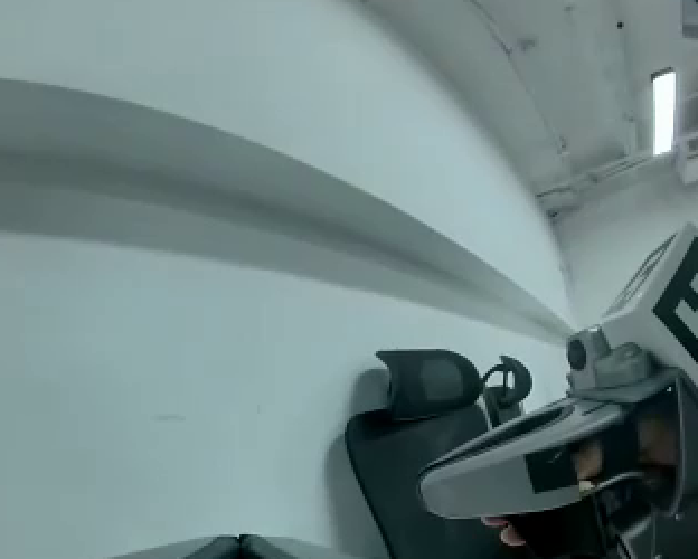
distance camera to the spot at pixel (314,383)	70.2cm
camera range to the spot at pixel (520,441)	15.2cm
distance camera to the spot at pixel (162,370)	46.3cm
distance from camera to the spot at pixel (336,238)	94.3cm
